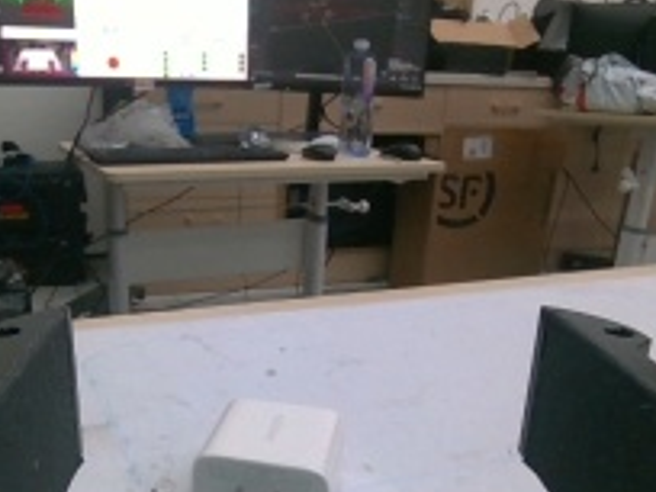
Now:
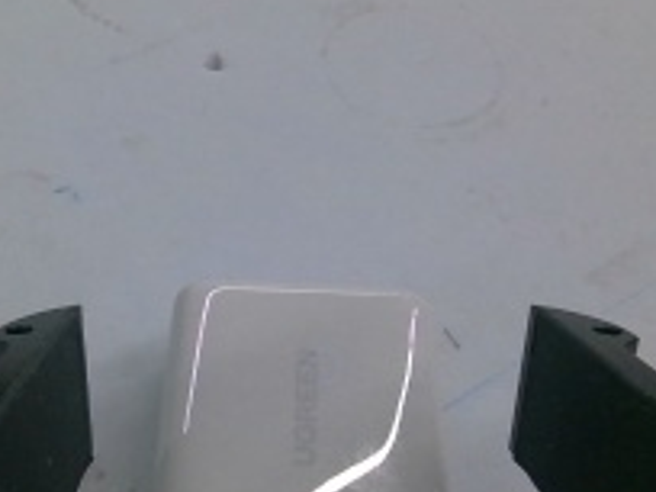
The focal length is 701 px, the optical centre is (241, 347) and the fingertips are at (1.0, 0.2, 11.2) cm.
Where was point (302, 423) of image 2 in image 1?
[271, 432]
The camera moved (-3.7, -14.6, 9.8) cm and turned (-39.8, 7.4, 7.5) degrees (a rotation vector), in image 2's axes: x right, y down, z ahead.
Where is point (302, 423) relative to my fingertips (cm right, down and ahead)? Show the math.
Same point in image 1: (271, 432)
Lens distortion: small
Corrected for the turn = (271, 432) rotated by (39.8, -7.4, -7.5) degrees = (149, -105)
Shift in y = -105 − 423 = -528 px
Pixels from centre = -105 − 347 = -452 px
Depth = (focal length × move down − pixels from centre × move ahead) / shift = (701 × (-14.6) − (-452) × 9.8) / (-528) = (-10234.6 − (-4429.6)) / (-528) = -5805 / (-528) = 11.0 cm
Right of the camera = (x − centre x) × depth / focal length = (302 − 241) × 11.0 / 701 = 1.0 cm
Down from the camera = (y − centre y) × depth / focal length = (423 − 347) × 11.0 / 701 = 1.2 cm
Offset = (right, down, depth) − fingertips = (1.0, 1.2, 11.0) − (1.0, 0.2, 11.2) = (0.0, 1.0, -0.2) cm
If I closed now, would that point be between the fingertips? yes
